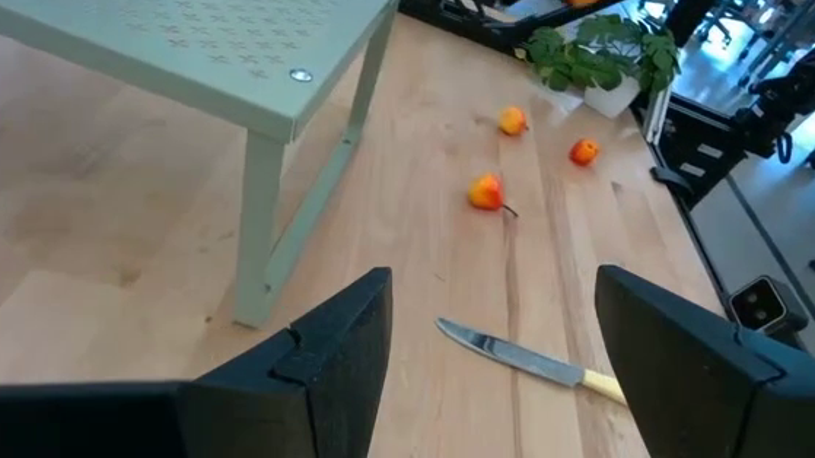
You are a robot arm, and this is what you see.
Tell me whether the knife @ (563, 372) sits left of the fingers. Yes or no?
no

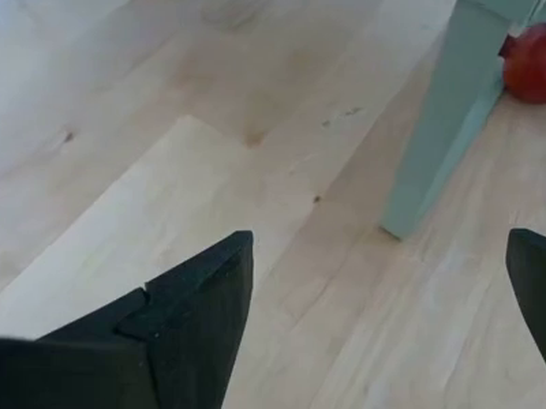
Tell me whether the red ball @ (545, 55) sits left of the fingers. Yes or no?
no

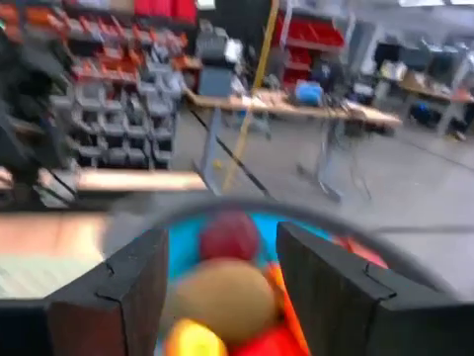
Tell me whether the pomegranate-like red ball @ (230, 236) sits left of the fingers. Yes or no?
no

